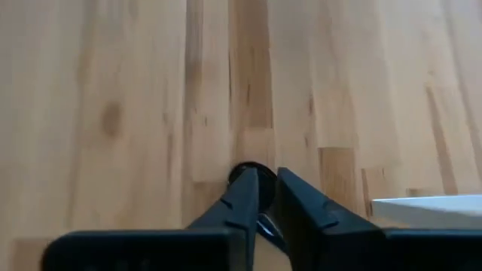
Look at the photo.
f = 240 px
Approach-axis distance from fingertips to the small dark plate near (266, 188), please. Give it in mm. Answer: ~102 mm
